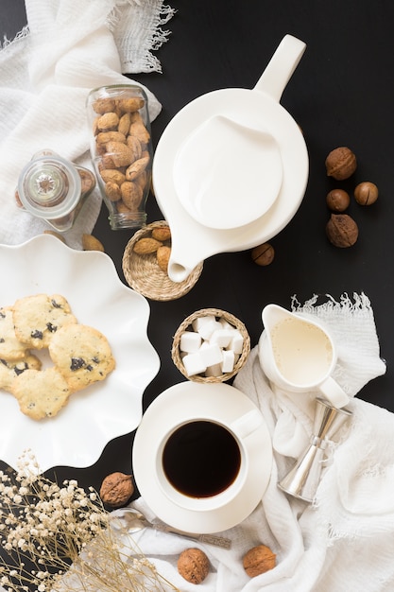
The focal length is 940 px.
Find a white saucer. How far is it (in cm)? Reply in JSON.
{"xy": [178, 413], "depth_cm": 94.7}
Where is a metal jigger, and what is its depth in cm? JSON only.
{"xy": [314, 452], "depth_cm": 94.8}
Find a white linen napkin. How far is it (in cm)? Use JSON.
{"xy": [341, 493], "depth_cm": 94.1}
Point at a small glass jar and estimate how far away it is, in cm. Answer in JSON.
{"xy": [121, 150], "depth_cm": 91.1}
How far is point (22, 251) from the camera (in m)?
0.94
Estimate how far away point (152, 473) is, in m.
0.94
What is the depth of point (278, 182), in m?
0.88
